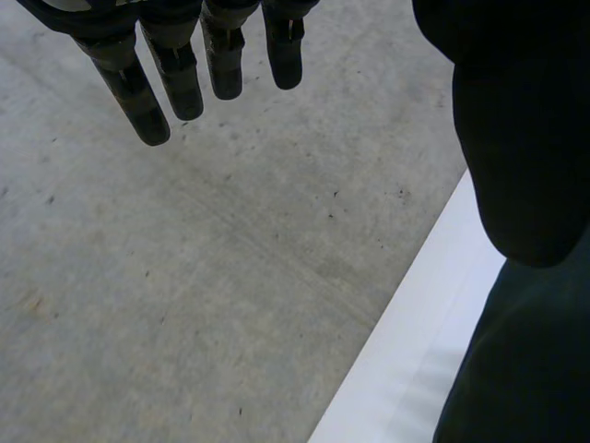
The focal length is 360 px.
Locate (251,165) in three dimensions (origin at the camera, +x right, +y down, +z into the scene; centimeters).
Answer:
(-7.1, -9.3, 57.4)

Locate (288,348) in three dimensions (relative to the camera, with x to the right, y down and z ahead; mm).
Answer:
(-11, 180, 525)

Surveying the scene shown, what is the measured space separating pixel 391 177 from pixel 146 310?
437 mm

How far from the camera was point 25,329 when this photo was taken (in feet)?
1.513

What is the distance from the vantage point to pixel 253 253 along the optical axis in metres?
0.545

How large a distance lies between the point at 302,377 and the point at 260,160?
0.335m

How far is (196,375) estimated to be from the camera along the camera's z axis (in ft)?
1.611

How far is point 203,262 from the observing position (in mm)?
526

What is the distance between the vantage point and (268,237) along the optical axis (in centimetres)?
55.4

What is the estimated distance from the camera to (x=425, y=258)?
55.1cm

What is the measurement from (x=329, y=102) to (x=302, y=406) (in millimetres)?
486

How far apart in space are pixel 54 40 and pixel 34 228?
0.297 m

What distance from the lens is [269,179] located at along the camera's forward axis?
57.5 cm

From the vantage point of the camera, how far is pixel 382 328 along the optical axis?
0.524 meters

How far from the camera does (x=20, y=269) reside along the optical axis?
47.6 cm

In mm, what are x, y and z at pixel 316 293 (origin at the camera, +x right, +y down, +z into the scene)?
(32, 104, 551)

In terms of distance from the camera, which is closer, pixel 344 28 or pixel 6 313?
pixel 6 313

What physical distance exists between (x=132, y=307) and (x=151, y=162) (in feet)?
0.698

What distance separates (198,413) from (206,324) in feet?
0.382

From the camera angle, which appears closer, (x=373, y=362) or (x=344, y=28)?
(x=373, y=362)
